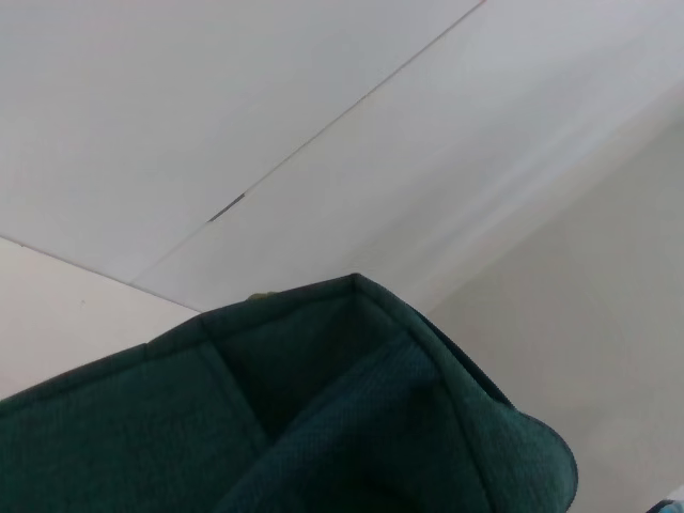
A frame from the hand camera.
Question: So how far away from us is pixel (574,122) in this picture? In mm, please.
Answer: ~1069mm

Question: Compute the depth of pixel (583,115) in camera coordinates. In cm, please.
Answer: ~107.1cm

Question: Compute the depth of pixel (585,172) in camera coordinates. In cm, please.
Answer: ~141.3cm

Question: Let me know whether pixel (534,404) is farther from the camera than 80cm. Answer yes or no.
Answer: yes

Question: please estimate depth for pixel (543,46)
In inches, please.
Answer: ~30.0in

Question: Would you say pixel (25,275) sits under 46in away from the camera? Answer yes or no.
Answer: yes

